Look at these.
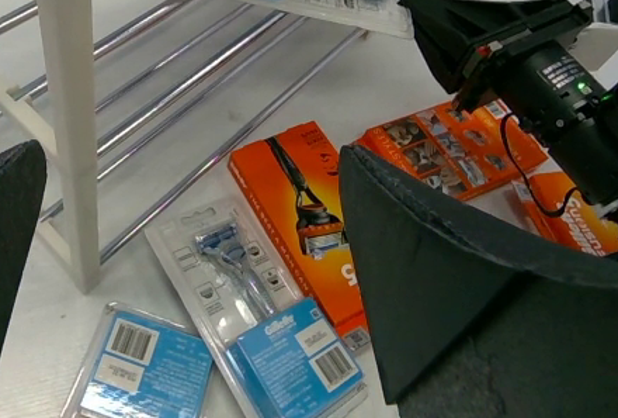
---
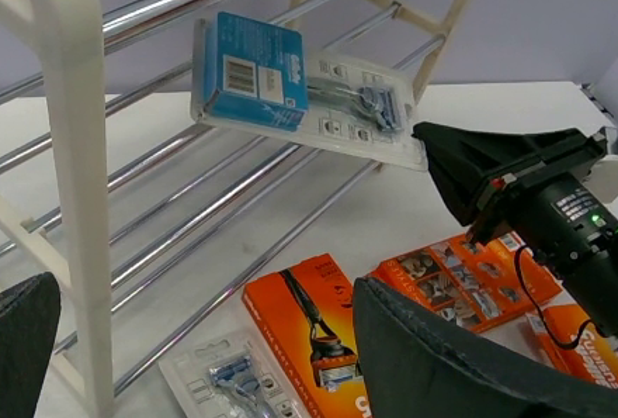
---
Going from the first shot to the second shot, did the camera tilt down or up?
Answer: Up
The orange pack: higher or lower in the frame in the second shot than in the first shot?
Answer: Lower
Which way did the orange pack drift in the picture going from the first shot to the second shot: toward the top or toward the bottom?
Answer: Toward the bottom
